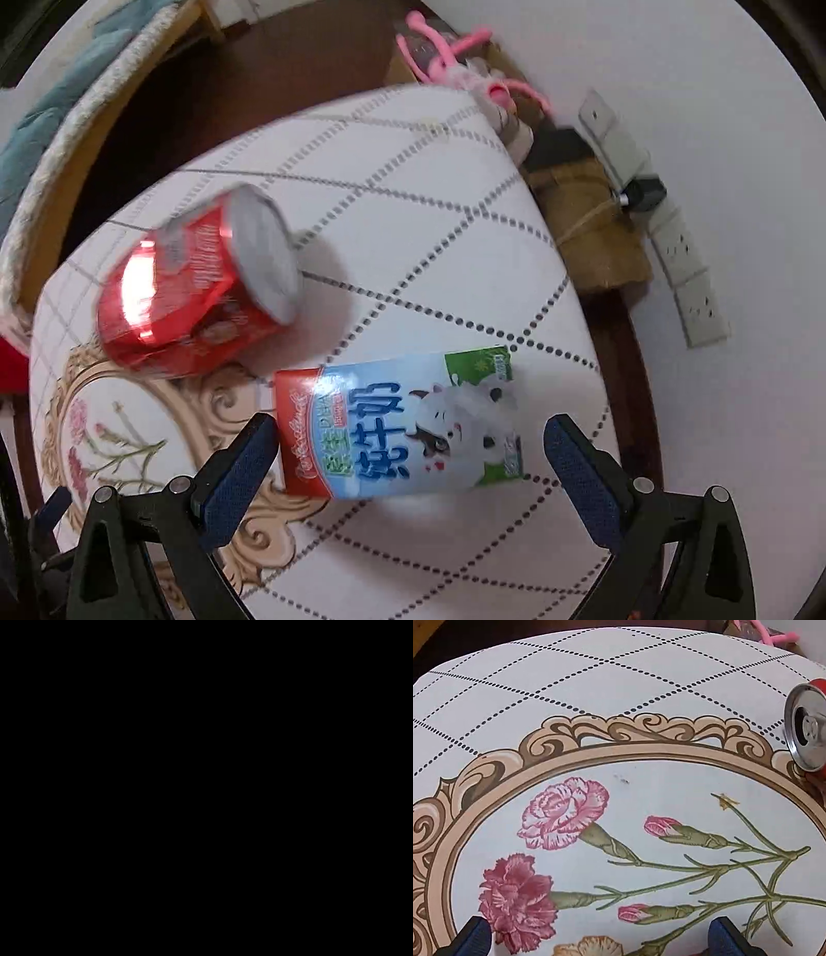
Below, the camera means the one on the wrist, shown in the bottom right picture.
Q: What is the distance between the camera and the table @ [552, 690], in meters?
A: 0.172 m.
Q: What distance is point [416, 846] from the camera at, in meters?
A: 0.122 m.
Q: Please tell me the depth of point [805, 896] as seen from the camera. [meters]
A: 0.108 m.
Q: depth from camera for point [788, 739]
[meters]
A: 0.150 m.
Q: Would you say point [665, 632] lies more than 0.3 m from where the camera is? (yes/no)
A: No.
Q: Tell me whether point [708, 680] is closer to the camera than point [667, 763]. (yes/no)
A: No.
Q: distance from point [667, 763] to the table @ [552, 690], in meters?
A: 0.094 m.
